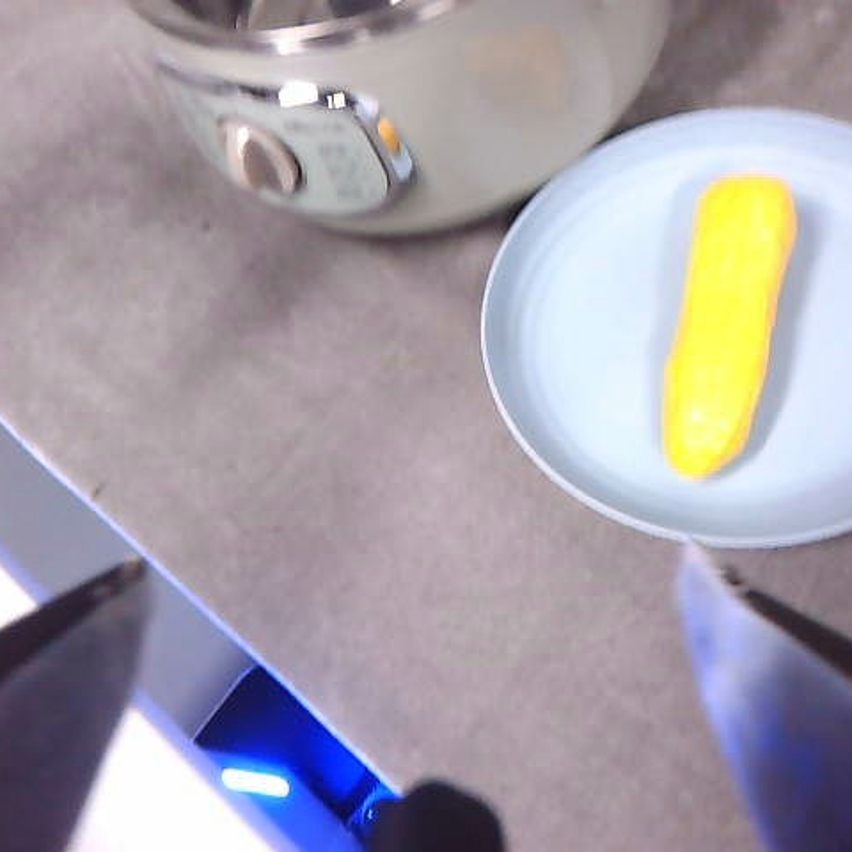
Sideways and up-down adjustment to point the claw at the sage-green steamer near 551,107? About 5.5 cm right and 7.4 cm up.
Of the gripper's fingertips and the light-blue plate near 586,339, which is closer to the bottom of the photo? The gripper's fingertips are closer to the bottom edge than the light-blue plate near 586,339.
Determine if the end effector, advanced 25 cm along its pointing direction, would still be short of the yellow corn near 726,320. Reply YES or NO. NO
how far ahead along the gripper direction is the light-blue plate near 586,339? 23.3 cm.
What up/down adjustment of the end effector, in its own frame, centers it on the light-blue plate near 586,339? Move 2.3 cm down.
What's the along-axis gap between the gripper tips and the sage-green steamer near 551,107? Estimated 24.6 cm.
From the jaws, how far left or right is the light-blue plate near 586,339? Best guess: 7.4 cm right.
